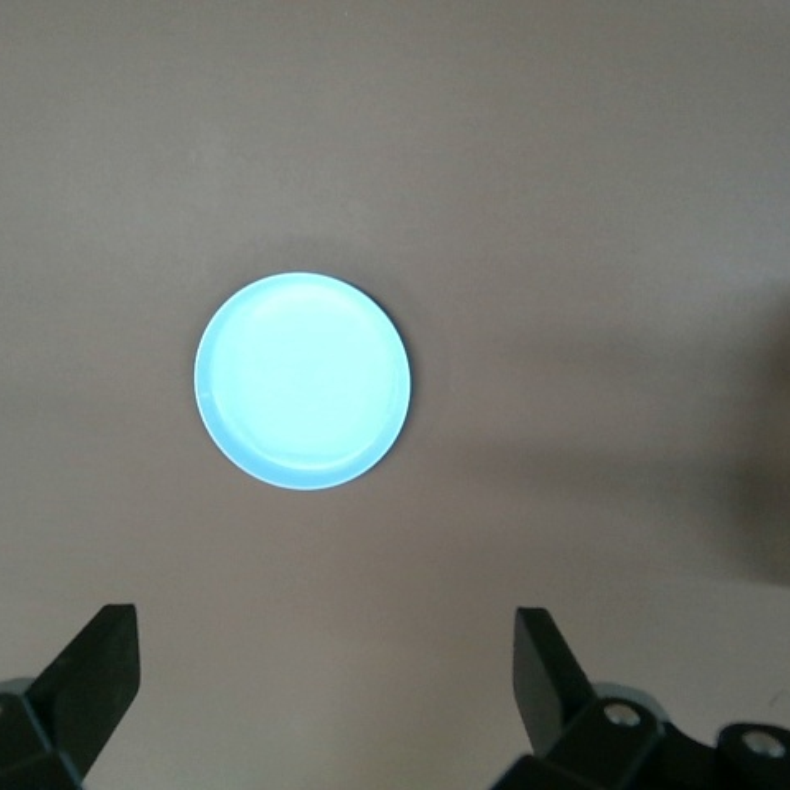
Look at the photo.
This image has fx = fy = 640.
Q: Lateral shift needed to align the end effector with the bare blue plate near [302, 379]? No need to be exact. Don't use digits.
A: Left forty-five millimetres.
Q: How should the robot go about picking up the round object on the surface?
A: Center the gripper over it, lower with the fingers open, and grip it gently by its rim.
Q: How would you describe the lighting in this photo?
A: Dim, with soft shadows
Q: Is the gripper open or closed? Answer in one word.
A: Open
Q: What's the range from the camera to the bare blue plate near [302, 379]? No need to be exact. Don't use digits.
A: Five hundred fifty-three millimetres.
